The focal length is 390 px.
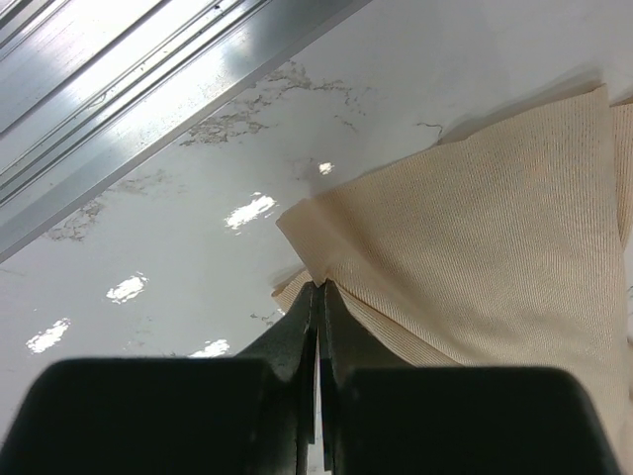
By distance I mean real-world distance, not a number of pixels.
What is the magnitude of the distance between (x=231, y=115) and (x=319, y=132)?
0.03 meters

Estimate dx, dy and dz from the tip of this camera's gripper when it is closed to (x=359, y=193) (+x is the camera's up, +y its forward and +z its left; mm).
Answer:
(38, 12, -17)

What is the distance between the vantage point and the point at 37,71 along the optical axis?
0.14 meters

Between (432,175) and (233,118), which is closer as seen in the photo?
(233,118)

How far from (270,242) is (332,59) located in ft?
0.26

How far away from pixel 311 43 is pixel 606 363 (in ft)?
0.87

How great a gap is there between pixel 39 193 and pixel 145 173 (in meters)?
0.06

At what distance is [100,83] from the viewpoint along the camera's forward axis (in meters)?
0.14

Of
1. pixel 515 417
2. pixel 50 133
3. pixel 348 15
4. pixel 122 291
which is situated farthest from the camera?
pixel 122 291

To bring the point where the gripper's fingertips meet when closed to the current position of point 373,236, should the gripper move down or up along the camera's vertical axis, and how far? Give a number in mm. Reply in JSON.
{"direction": "up", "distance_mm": 20}

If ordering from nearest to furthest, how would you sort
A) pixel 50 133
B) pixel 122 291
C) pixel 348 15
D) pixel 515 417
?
pixel 515 417, pixel 348 15, pixel 50 133, pixel 122 291

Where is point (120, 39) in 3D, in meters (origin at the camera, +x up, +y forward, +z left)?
(0.069, 0.132, 0.069)

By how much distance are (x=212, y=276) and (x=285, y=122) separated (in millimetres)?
80

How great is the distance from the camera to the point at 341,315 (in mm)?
104

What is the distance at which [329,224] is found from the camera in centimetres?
16.5

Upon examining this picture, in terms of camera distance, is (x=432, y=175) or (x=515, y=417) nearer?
(x=515, y=417)

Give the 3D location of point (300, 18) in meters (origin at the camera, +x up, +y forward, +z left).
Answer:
(0.073, 0.128, 0.007)

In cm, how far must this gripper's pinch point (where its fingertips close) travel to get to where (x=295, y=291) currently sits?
4.1

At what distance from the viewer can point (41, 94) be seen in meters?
0.14

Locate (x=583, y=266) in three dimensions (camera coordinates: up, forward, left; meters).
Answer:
(-0.014, 0.190, -0.129)

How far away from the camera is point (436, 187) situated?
0.533 feet

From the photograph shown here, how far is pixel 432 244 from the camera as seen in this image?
0.18 metres

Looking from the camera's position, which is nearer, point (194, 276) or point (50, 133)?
point (50, 133)

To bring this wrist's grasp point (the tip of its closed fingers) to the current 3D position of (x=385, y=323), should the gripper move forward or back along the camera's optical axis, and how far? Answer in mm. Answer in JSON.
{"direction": "forward", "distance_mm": 41}

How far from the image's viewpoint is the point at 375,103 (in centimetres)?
14.1

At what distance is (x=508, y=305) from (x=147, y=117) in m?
0.19

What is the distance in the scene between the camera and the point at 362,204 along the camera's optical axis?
0.541ft
